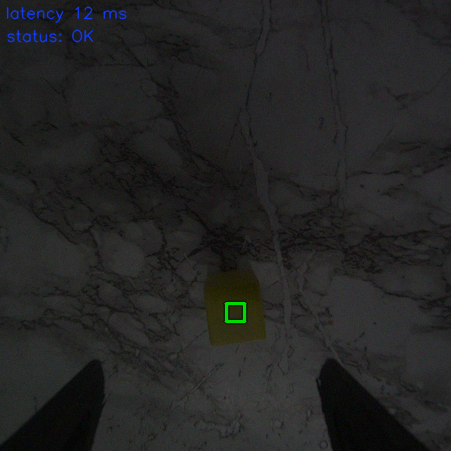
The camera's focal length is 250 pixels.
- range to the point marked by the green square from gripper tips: 42 millimetres
